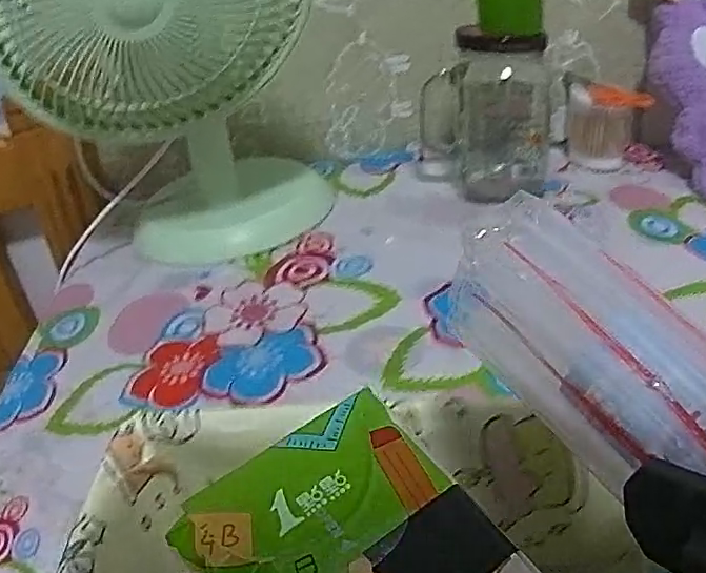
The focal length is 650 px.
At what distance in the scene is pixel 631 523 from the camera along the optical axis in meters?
0.100

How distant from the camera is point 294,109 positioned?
0.619 metres

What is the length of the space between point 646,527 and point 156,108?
1.254 ft

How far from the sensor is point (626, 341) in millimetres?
109

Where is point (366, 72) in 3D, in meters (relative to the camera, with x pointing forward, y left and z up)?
(0.603, -0.011, 0.209)

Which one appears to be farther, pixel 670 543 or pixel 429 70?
pixel 429 70

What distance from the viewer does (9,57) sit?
364 mm

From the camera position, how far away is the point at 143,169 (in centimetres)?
63.2

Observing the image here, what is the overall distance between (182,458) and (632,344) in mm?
145

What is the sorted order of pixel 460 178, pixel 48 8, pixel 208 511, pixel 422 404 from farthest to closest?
pixel 460 178
pixel 48 8
pixel 422 404
pixel 208 511

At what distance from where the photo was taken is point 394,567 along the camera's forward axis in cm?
10.1

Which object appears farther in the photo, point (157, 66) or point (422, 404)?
point (157, 66)

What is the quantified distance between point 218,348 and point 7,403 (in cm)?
14.7

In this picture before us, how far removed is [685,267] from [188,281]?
1.174ft

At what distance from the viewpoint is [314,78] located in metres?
0.603

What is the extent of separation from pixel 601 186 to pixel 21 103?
0.466 m

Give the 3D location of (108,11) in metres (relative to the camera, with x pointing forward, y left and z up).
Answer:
(0.338, 0.142, 0.167)

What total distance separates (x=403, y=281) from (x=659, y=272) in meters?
0.178

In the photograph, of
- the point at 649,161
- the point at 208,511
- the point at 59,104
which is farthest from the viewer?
the point at 649,161

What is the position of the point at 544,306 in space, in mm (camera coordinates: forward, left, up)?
(120, -36, -3)

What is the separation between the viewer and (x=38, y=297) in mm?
691

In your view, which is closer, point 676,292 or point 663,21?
point 676,292

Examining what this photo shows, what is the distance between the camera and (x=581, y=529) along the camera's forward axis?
197 millimetres
